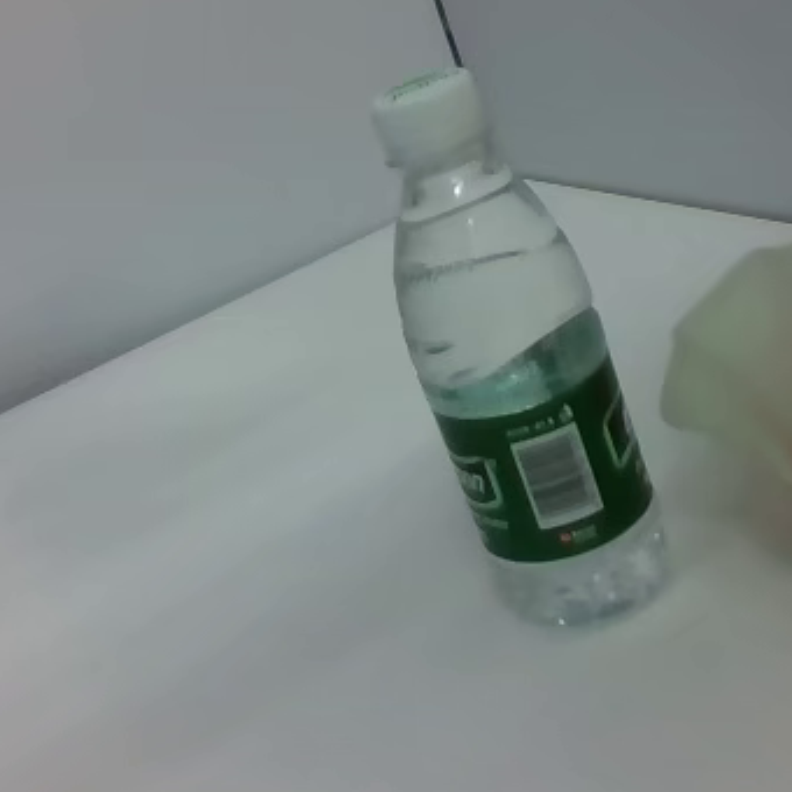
Q1. Across, is the bottle bigger than 3 cm? (Y/N)
A1. Y

Q2. In the real world, how long is the bottle? I need it in cm. Reply in plain English.
A2. It measures roughly 18.0 cm.

Q3. Depth reading at the bottle? I need it in cm. Reply in plain English.
A3. Depth: 41.0 cm.

